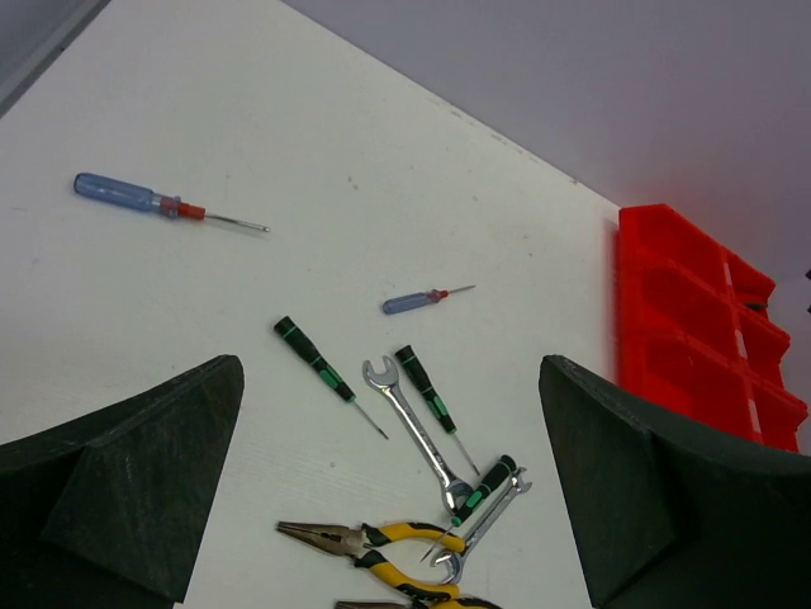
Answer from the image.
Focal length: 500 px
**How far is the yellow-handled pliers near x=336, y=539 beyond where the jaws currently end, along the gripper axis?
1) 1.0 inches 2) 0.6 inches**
1

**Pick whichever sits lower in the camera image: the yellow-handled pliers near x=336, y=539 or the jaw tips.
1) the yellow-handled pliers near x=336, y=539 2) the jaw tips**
1

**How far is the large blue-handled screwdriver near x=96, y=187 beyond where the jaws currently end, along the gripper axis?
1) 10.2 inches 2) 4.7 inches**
1

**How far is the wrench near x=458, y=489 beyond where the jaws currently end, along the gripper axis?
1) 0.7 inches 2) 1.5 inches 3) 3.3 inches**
3

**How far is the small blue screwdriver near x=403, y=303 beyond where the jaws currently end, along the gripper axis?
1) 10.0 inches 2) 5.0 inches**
1

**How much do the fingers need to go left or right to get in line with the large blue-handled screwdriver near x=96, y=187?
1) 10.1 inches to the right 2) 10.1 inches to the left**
2

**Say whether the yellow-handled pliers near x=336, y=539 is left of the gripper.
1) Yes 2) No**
1

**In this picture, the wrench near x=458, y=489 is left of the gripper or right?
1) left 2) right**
2

